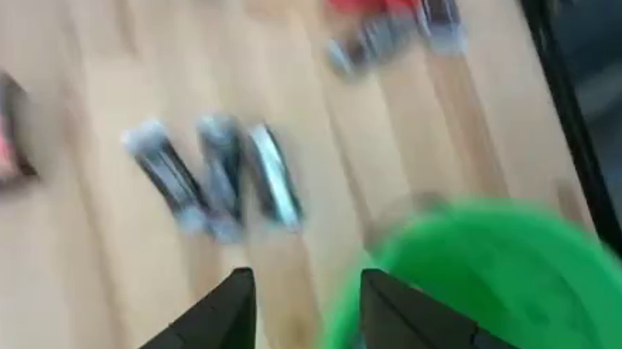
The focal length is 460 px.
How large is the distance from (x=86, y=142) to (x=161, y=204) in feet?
0.234

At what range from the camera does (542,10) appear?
41.3cm

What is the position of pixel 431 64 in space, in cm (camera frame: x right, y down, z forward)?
(9.6, -8.8, 38.5)

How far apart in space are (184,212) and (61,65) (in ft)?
0.476

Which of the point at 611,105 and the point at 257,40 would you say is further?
the point at 611,105

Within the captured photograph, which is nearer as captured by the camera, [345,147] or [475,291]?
[475,291]

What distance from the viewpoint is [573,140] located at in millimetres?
394

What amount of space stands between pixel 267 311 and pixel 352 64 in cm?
19.8

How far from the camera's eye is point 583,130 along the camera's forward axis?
15.63 inches

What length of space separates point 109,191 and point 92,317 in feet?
0.290

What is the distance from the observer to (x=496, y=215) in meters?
0.219

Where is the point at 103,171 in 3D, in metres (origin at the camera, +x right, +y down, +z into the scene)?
(-0.149, -0.002, 0.318)

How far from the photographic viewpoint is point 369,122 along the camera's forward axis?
0.364 metres

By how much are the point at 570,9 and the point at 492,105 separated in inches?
4.50

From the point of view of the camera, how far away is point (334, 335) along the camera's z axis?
0.633 feet

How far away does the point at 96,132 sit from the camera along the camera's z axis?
1.060 ft

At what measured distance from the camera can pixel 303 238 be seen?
33.5 centimetres

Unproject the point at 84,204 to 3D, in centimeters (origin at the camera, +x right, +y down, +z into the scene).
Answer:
(-16.1, 2.1, 31.0)

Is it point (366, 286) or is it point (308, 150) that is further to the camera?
point (308, 150)

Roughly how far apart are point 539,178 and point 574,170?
0.106 feet

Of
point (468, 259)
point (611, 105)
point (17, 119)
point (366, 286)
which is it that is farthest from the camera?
point (611, 105)

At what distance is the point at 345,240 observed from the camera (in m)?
0.340

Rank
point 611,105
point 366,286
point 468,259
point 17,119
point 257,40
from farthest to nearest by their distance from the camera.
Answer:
point 611,105
point 257,40
point 17,119
point 468,259
point 366,286
